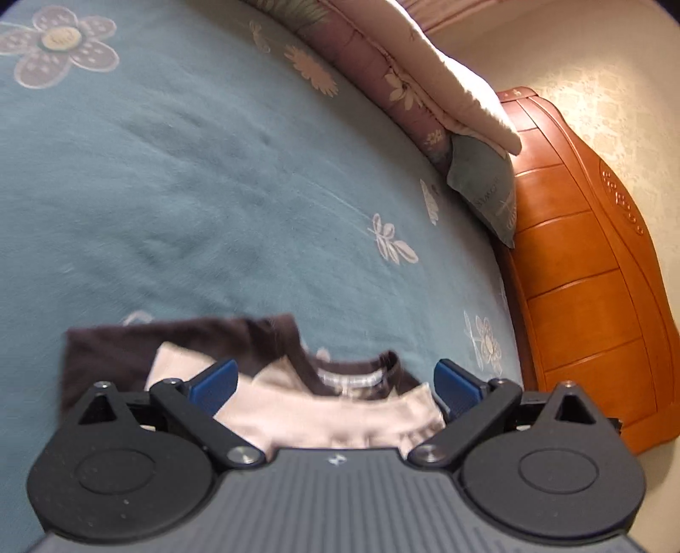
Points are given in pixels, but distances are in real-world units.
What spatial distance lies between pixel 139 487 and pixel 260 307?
0.22 metres

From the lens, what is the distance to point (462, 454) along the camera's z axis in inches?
2.47

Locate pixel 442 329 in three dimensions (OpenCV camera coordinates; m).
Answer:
(0.179, 0.068, 0.515)

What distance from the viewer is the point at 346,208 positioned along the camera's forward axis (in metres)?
0.42

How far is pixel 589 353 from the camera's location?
2.482 feet

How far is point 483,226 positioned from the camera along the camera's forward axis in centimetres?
106.6

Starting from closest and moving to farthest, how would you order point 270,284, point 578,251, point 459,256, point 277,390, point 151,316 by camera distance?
point 151,316 < point 277,390 < point 270,284 < point 459,256 < point 578,251

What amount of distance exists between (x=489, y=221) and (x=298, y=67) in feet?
2.50

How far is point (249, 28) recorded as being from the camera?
421mm

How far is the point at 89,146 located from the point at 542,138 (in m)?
1.58

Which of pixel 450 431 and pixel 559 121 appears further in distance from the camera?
pixel 559 121

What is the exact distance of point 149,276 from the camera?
0.644ft

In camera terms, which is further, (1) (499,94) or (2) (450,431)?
(1) (499,94)

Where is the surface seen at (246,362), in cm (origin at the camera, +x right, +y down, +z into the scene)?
(-6.8, 5.5, 22.8)

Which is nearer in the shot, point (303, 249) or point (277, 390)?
point (277, 390)

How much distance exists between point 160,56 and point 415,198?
1.798 ft

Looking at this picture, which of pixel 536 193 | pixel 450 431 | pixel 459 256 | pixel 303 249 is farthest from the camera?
pixel 536 193

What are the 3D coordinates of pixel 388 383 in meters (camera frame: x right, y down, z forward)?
(0.057, 0.106, 0.342)

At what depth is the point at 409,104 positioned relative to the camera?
2.429 ft

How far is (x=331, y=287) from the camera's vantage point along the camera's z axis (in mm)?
346

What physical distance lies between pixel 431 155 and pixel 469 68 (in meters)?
1.51

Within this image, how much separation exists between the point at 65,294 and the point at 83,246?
0.04m

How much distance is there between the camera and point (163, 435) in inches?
2.46
